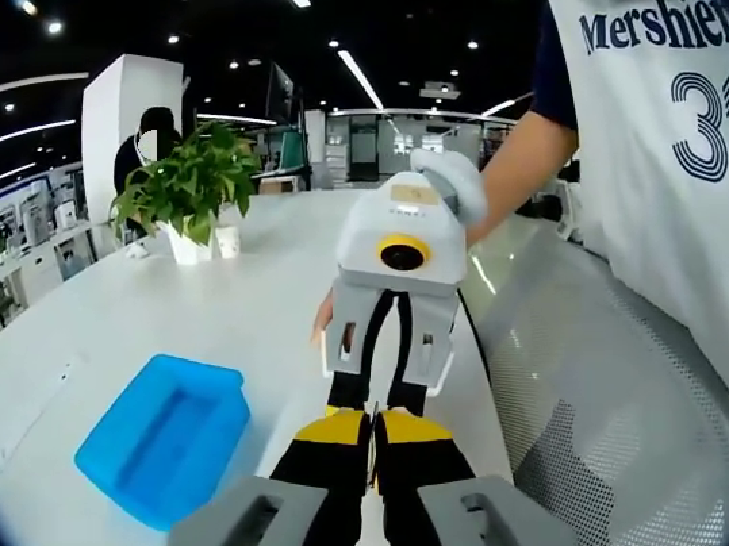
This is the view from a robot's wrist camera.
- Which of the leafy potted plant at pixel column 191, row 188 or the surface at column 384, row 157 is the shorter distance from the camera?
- the leafy potted plant at pixel column 191, row 188
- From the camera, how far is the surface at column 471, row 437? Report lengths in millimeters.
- 216 mm
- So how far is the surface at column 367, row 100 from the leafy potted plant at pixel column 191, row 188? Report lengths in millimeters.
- 5366 mm
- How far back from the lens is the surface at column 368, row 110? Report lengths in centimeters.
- 489.3 cm
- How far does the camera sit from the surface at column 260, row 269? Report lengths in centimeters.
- 58.4 cm
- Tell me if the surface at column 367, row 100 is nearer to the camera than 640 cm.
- yes
